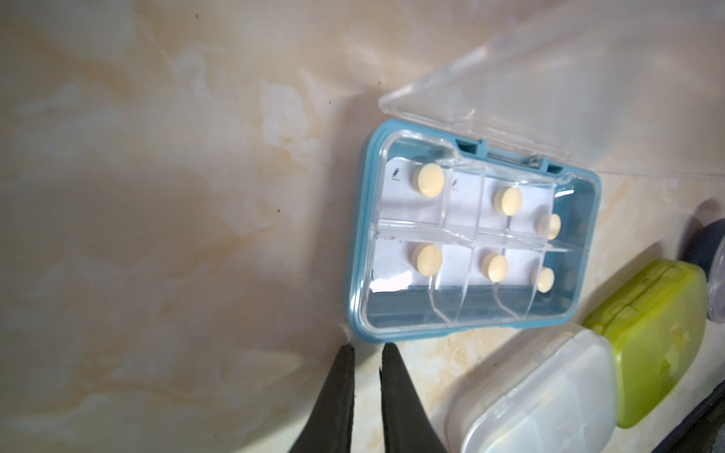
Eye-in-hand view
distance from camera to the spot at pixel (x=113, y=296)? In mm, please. Roughly 68 mm.
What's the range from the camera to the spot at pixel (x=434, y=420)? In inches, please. Around 4.7 in.
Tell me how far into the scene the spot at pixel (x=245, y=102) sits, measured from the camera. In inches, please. Its depth is about 2.9 in.
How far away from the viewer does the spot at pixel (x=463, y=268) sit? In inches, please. Around 4.2 in.
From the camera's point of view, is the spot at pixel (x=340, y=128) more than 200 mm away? no
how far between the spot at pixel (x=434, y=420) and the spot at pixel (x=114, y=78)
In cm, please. About 16.4 cm.
